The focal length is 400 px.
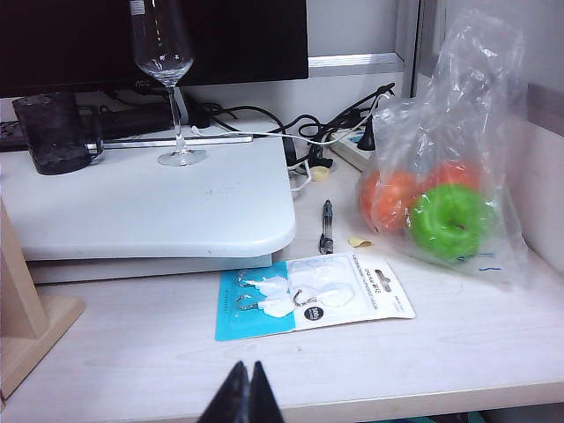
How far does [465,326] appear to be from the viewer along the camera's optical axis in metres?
0.344

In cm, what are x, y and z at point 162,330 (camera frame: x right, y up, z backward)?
(-11.0, -10.6, -35.5)

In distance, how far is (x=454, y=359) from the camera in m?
0.315

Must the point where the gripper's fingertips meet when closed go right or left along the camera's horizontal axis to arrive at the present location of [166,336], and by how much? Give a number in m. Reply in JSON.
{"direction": "left", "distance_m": 0.096}

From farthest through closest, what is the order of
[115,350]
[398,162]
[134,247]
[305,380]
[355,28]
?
[355,28] > [398,162] > [134,247] > [115,350] > [305,380]

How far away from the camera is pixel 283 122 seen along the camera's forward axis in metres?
0.798

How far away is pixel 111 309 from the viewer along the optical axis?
1.251ft

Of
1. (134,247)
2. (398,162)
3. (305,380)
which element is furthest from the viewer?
(398,162)

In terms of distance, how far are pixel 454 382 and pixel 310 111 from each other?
23.63 inches

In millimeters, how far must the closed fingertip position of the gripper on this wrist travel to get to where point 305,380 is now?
228

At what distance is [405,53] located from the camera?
0.758 m

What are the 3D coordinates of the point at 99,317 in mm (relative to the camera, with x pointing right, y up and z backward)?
(-174, -100, -373)

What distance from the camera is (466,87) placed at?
1.356 ft

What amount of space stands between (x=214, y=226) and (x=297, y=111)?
1.466ft

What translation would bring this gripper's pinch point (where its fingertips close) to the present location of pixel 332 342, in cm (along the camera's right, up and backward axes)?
(4.7, -7.3, -23.9)

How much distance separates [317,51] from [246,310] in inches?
22.74

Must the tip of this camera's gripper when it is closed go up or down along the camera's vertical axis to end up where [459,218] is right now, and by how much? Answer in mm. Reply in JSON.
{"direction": "up", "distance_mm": 29}

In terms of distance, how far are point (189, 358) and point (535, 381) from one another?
0.264m

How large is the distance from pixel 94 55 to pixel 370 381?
62.1cm

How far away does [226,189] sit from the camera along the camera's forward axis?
48.7 cm

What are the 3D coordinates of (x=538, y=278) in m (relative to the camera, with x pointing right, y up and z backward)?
(0.247, -0.068, -0.397)

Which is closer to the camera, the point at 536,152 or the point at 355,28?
the point at 536,152

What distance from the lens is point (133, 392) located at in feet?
0.983

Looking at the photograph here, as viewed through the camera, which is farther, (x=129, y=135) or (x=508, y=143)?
(x=129, y=135)

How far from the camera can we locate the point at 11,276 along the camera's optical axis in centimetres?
30.8

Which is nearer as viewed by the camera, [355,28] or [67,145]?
[67,145]

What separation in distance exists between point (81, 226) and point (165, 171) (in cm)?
15.3
